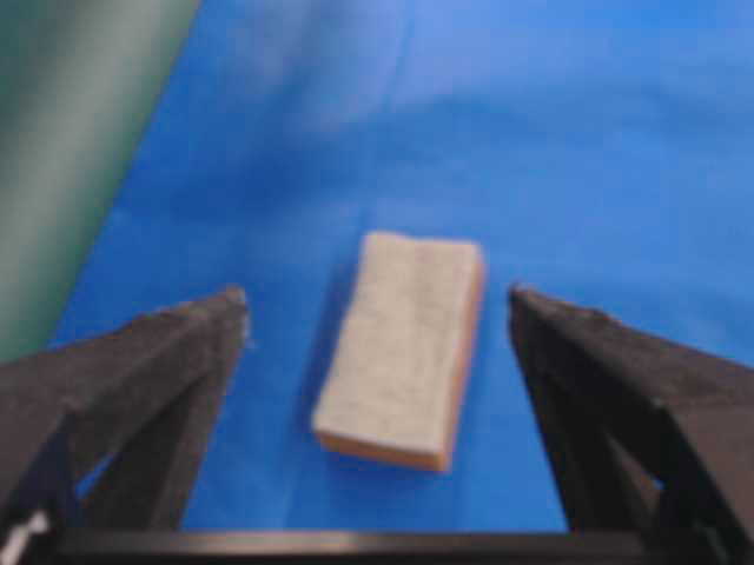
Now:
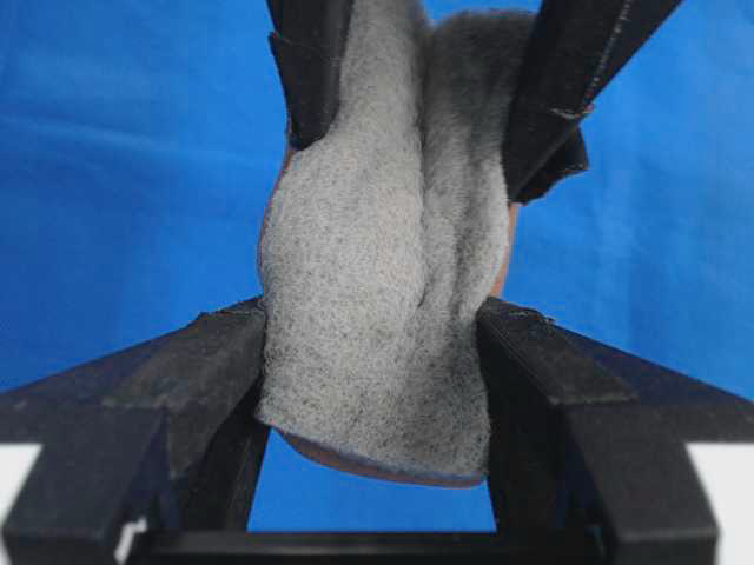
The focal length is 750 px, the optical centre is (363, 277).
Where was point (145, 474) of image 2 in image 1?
on the gripper
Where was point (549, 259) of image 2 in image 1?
out of view
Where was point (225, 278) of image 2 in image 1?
hidden
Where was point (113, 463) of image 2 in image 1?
on the gripper
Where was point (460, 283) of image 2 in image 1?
moved
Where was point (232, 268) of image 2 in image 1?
hidden
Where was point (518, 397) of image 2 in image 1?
on the gripper
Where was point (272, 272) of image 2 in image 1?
moved
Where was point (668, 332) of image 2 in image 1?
out of view
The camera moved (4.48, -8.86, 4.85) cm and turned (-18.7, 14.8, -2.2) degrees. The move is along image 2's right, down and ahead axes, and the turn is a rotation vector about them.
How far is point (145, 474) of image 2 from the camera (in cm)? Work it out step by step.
Match in image 1: it moves with the camera, so can't triangulate
Depth ≈ 8.5 cm
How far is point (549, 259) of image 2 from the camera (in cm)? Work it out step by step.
Match in image 1: out of view, so can't triangulate
Depth ≈ 31.8 cm
